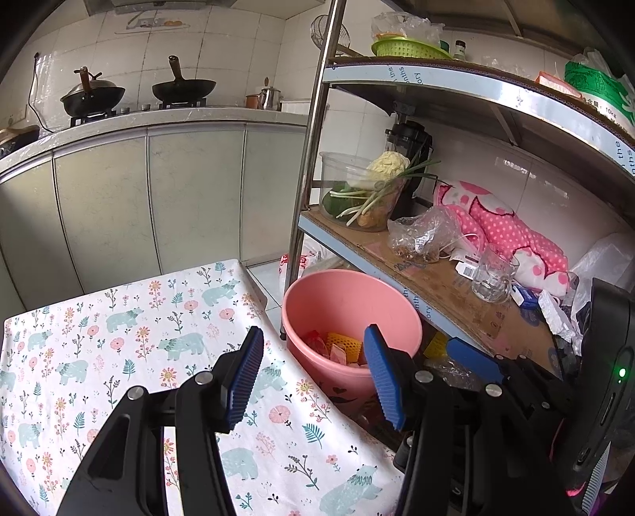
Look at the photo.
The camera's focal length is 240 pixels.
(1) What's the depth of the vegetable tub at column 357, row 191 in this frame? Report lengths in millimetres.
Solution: approx. 526 mm
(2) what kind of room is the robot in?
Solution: It looks like a kitchen with white tiled walls.
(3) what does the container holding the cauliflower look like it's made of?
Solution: It looks like clear plastic.
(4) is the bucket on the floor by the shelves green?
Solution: No, it's pink.
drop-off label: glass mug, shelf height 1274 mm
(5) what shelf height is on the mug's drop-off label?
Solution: 1274 mm
